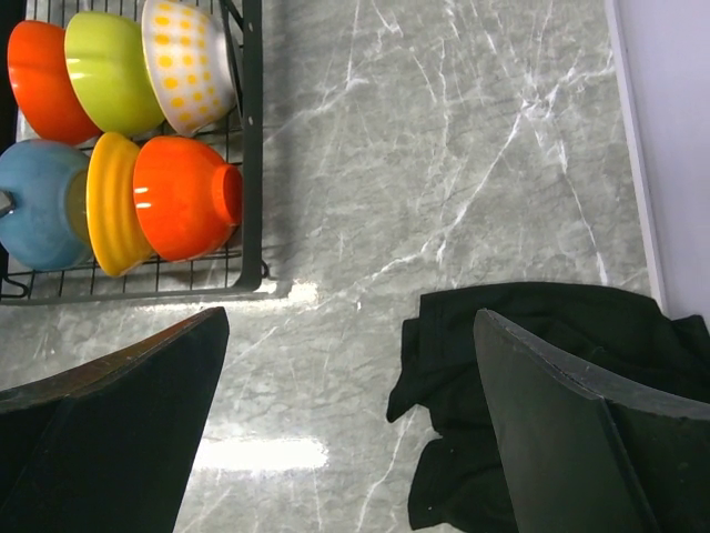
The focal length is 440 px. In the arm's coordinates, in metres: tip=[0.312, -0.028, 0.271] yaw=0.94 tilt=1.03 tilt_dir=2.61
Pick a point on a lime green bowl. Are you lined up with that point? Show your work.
Lime green bowl: at (109, 78)
Going straight down, the gripper lands at: (405, 326)
Offset right in the picture ≈ -0.243 m
Offset up in the picture ≈ 0.207 m
Picture right, in the arm's axes = (cos(yaw), sin(yaw)) = (cos(0.94), sin(0.94)) = (0.590, 0.808)
Picture up, in the arm's axes = (-sin(yaw), cos(yaw)) = (-0.808, 0.590)
Move = offset right * picture right + offset up * picture up = -0.243 * (0.590, 0.808) + 0.207 * (-0.808, 0.590) = (-0.311, -0.074) m
Goal = tip + move = (0.312, -0.028) + (-0.311, -0.074) = (0.001, -0.102) m
Distance to move = sqrt((-0.311)^2 + (-0.074)^2) = 0.320 m
Lined up (within 0.02 m)? 0.320 >= 0.02, so no
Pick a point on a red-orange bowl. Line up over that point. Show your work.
Red-orange bowl: at (46, 97)
Going straight down, the gripper lands at: (405, 326)
Offset right in the picture ≈ -0.307 m
Offset up in the picture ≈ 0.196 m
Picture right, in the arm's axes = (cos(yaw), sin(yaw)) = (cos(0.94), sin(0.94)) = (0.590, 0.808)
Picture up, in the arm's axes = (-sin(yaw), cos(yaw)) = (-0.808, 0.590)
Move = offset right * picture right + offset up * picture up = -0.307 * (0.590, 0.808) + 0.196 * (-0.808, 0.590) = (-0.339, -0.132) m
Goal = tip + move = (0.312, -0.028) + (-0.339, -0.132) = (-0.027, -0.160) m
Distance to move = sqrt((-0.339)^2 + (-0.132)^2) = 0.364 m
Already lined up (within 0.02 m)? 0.364 >= 0.02, so no
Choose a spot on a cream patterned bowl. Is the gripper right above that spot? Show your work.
Cream patterned bowl: at (183, 39)
Going straight down, the gripper lands at: (405, 326)
Offset right in the picture ≈ -0.169 m
Offset up in the picture ≈ 0.227 m
Picture right, in the arm's axes = (cos(yaw), sin(yaw)) = (cos(0.94), sin(0.94)) = (0.590, 0.808)
Picture up, in the arm's axes = (-sin(yaw), cos(yaw)) = (-0.808, 0.590)
Move = offset right * picture right + offset up * picture up = -0.169 * (0.590, 0.808) + 0.227 * (-0.808, 0.590) = (-0.283, -0.003) m
Goal = tip + move = (0.312, -0.028) + (-0.283, -0.003) = (0.029, -0.031) m
Distance to move = sqrt((-0.283)^2 + (-0.003)^2) = 0.283 m
Lined up (within 0.02 m)? 0.283 >= 0.02, so no
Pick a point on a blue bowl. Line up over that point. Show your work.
Blue bowl: at (42, 172)
Going straight down, the gripper lands at: (405, 326)
Offset right in the picture ≈ -0.291 m
Offset up in the picture ≈ 0.123 m
Picture right, in the arm's axes = (cos(yaw), sin(yaw)) = (cos(0.94), sin(0.94)) = (0.590, 0.808)
Picture up, in the arm's axes = (-sin(yaw), cos(yaw)) = (-0.808, 0.590)
Move = offset right * picture right + offset up * picture up = -0.291 * (0.590, 0.808) + 0.123 * (-0.808, 0.590) = (-0.271, -0.163) m
Goal = tip + move = (0.312, -0.028) + (-0.271, -0.163) = (0.041, -0.191) m
Distance to move = sqrt((-0.271)^2 + (-0.163)^2) = 0.316 m
Already lined up (within 0.02 m)? 0.316 >= 0.02, so no
